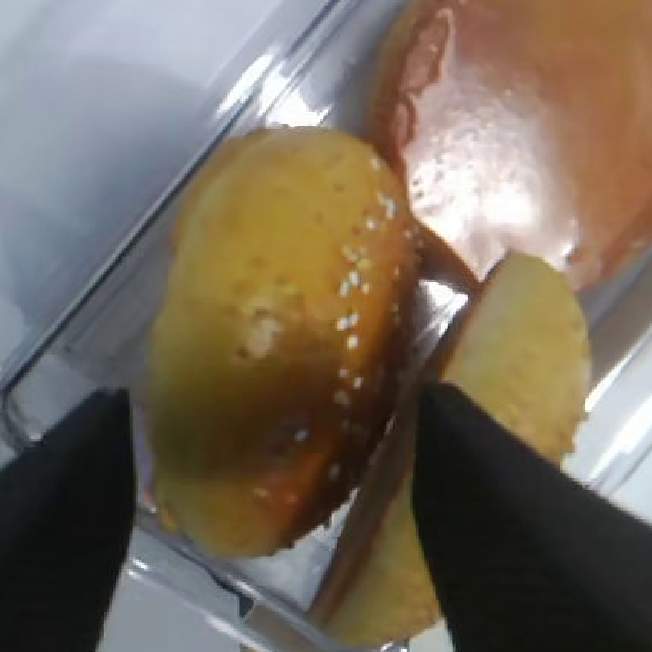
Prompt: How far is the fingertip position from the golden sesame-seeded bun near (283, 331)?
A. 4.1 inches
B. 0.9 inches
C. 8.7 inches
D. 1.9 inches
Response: B

